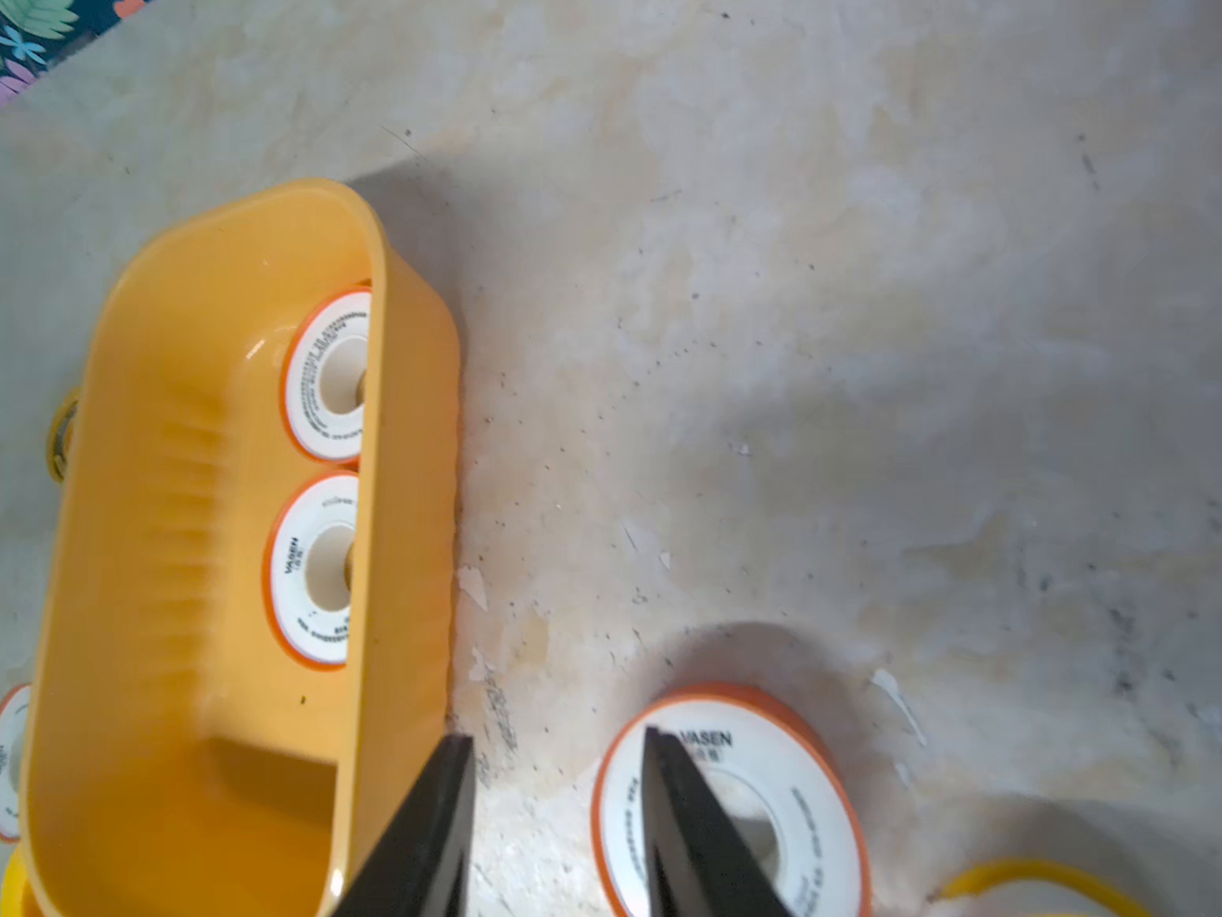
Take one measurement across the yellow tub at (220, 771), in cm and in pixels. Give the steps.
Physical size ≈ 15.9 cm
Edges: (56, 546), (450, 590)
Apparent size = √((450 - 56)² + (590 - 546)²) = 396 px
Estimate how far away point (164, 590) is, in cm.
23.8
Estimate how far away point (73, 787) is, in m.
0.205
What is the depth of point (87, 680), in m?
0.211
